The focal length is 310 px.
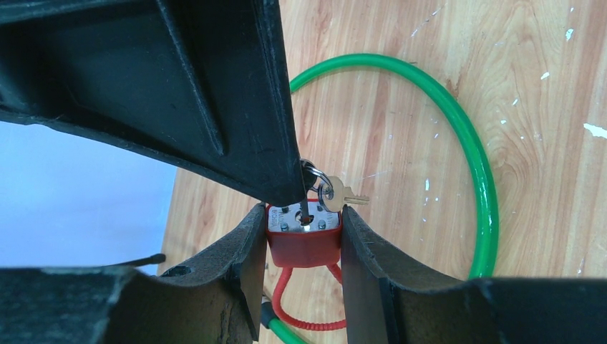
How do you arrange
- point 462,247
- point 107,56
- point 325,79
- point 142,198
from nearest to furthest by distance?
point 107,56
point 462,247
point 325,79
point 142,198

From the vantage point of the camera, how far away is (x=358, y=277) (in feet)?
0.300

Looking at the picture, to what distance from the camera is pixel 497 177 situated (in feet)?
0.661

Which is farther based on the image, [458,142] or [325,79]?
[325,79]

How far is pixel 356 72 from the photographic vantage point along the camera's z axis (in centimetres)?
30.5

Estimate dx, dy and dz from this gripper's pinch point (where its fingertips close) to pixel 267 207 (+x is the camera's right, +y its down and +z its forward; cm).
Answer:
(-1.7, -0.3, -1.4)

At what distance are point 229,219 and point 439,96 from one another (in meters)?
0.311

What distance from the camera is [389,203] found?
0.256 metres

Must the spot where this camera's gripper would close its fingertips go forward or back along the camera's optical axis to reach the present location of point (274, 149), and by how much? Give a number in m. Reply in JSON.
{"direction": "back", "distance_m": 0.048}

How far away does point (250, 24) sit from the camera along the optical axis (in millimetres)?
77

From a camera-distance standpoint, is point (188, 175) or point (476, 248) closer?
point (476, 248)

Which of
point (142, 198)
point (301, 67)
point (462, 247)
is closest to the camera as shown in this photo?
point (462, 247)

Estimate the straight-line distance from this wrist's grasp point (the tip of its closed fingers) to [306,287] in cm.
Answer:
18.3

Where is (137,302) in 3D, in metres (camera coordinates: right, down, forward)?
(-0.019, 0.014, 0.035)

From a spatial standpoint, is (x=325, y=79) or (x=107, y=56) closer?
(x=107, y=56)

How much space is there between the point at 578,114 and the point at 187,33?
0.697 ft

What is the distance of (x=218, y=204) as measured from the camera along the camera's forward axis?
17.96 inches

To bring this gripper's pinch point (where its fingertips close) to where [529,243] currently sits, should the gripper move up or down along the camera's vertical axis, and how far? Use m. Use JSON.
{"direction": "down", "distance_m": 0.024}

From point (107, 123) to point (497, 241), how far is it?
210mm

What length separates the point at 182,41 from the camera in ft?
0.240

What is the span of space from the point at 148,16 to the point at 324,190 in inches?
3.18

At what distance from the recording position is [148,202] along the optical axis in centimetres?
58.4

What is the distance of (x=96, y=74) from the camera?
7.5 cm

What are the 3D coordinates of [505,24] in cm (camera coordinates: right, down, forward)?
(13.7, -10.4, 21.3)

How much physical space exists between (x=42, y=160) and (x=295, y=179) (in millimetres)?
546

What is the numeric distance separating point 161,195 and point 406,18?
52.6cm

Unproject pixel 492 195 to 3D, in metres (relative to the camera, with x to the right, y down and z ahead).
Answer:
(0.117, 0.013, 0.196)
